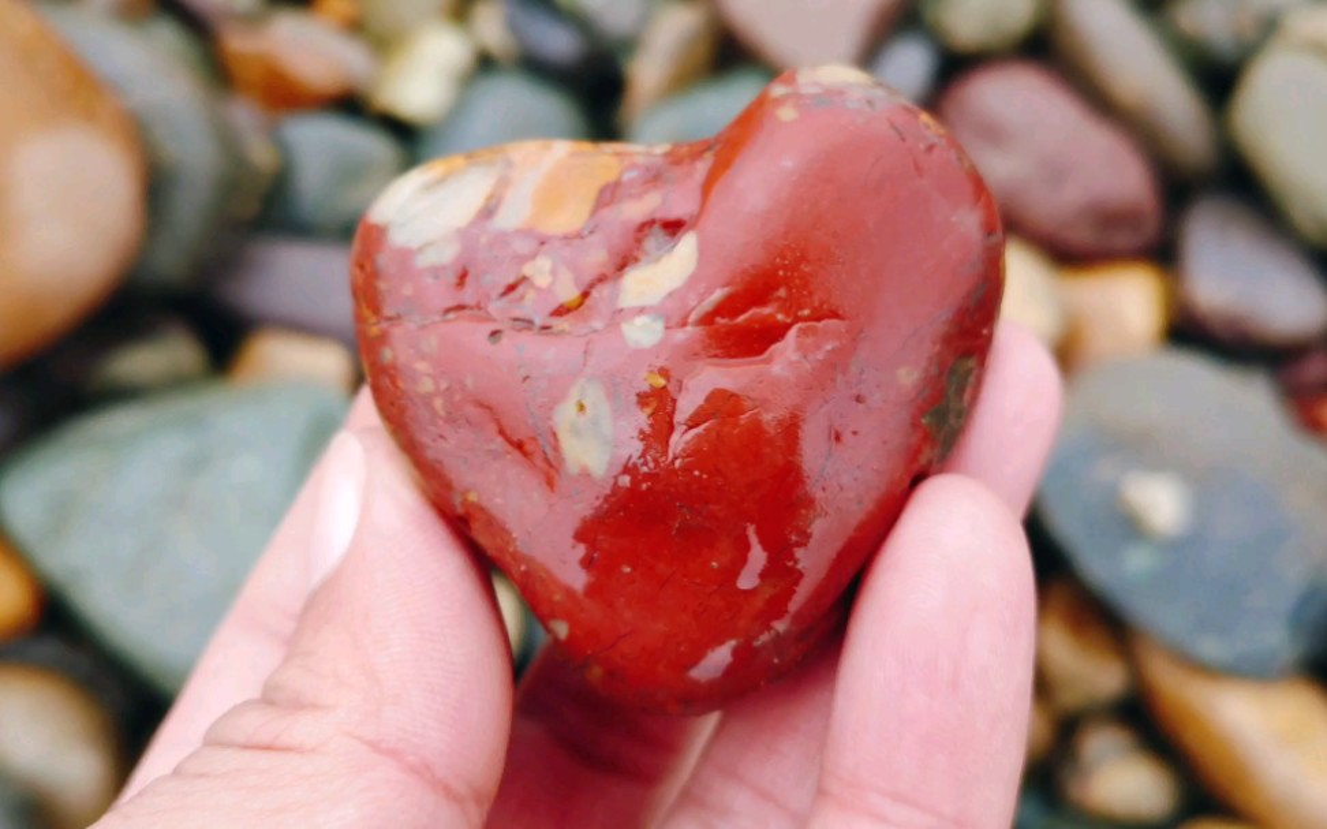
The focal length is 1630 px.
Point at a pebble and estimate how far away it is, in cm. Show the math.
Pixel: (1056, 163)
Opposite edges: (960, 75), (1151, 247)
Size in pixels = √((1151 − 960)² + (247 − 75)²) = 257 px
True size ≈ 4.3 cm
Distance from the camera = focal length × true size ÷ size in pixels = 1630 × 4.3 ÷ 257 = 27.3 cm
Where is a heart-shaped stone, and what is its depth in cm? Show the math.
Pixel: (686, 368)
Opposite edges: (434, 499), (991, 204)
Size in pixels = √((991 − 434)² + (499 − 204)²) = 630 px
True size ≈ 6.4 cm
Distance from the camera = focal length × true size ÷ size in pixels = 1630 × 6.4 ÷ 630 = 16.6 cm
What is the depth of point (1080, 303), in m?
0.279
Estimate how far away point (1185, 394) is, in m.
0.245
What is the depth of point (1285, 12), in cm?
27.4
